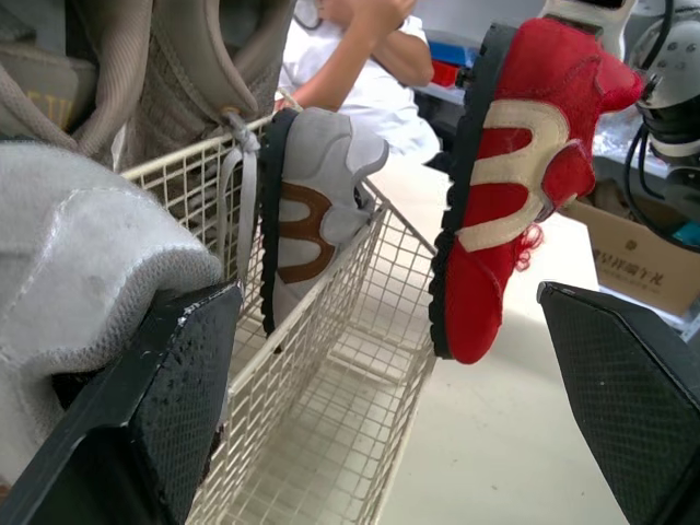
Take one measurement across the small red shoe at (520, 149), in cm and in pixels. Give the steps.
Physical size ≈ 13.8 cm
Opposite edges: (433, 322), (580, 31)
Apparent size = √((580 - 433)² + (322 - 31)²) = 326 px
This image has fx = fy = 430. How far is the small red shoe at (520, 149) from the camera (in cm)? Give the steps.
Distance = focal length · physical size / apparent size = 430 · 13.8 / 326 = 18.2 cm
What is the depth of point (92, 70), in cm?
13.7
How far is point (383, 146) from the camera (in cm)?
22.1
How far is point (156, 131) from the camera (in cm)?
19.3
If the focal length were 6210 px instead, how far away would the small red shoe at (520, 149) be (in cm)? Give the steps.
Distance = focal length · physical size / apparent size = 6210 · 13.8 / 326 = 262.9 cm
